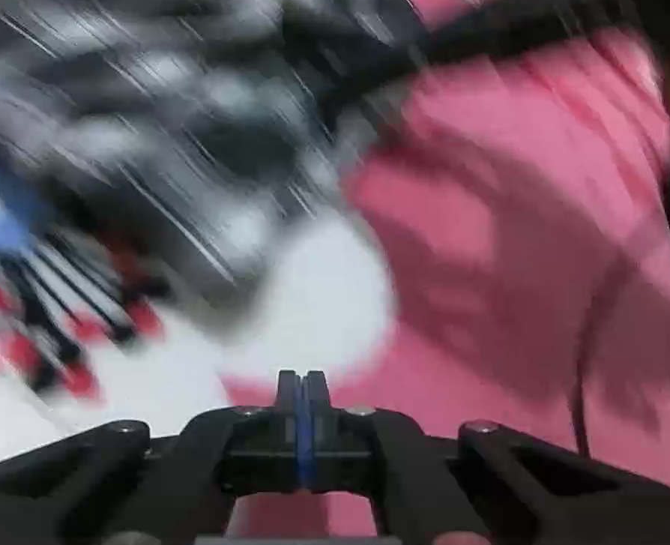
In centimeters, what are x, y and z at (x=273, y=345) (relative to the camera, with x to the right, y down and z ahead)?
(-1.9, 2.3, 17.4)

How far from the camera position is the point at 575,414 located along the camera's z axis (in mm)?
205

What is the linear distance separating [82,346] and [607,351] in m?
0.216

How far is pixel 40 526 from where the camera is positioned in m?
0.059

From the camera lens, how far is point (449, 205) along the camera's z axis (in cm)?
23.9

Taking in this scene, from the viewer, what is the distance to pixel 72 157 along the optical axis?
15.9 centimetres

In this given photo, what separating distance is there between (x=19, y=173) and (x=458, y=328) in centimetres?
16.3

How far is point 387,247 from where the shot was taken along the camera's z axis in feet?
0.696

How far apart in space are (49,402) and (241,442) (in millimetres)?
73

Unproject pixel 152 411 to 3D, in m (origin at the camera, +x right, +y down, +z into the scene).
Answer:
(-0.051, 0.040, 0.150)

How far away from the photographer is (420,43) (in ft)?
0.532

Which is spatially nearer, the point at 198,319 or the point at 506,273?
the point at 198,319

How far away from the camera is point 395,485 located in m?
0.078

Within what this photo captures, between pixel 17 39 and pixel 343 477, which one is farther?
pixel 17 39

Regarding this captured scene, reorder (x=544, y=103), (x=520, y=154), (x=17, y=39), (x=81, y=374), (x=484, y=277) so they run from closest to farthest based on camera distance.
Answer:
(x=81, y=374) < (x=17, y=39) < (x=484, y=277) < (x=520, y=154) < (x=544, y=103)

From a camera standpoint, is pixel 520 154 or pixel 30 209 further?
pixel 520 154

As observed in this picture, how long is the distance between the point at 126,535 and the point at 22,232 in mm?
131

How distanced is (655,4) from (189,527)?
0.158 metres

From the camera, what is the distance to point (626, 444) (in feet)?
0.701

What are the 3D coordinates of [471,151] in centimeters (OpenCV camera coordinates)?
(6.8, -5.9, 26.9)

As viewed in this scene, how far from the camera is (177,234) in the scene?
0.167 metres

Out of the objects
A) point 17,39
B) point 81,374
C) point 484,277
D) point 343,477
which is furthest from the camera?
point 484,277

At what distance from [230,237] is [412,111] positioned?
0.137 metres
